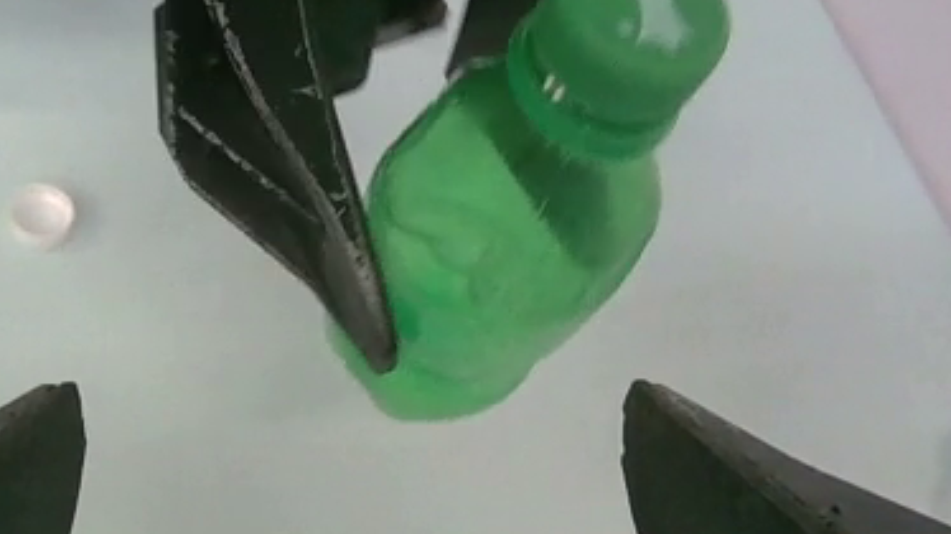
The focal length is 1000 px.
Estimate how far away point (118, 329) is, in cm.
47.5
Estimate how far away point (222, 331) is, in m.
0.492
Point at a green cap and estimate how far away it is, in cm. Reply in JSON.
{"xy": [626, 34], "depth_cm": 15.5}
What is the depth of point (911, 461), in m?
0.600
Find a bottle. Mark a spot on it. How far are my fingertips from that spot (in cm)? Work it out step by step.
Where the fingertips would meet: at (349, 401), depth ≈ 14.9 cm
Bottle: at (512, 204), depth ≈ 18.8 cm
Forward = object depth − fingertip depth = 18.8 − 14.9 = 3.9 cm
Right of the fingertips ≈ 3.0 cm
Down from the fingertips ≈ -3.3 cm
Distance = √(forward² + right² + down²) = √(3.9² + 3.0² + (-3.3)²) = 5.9 cm
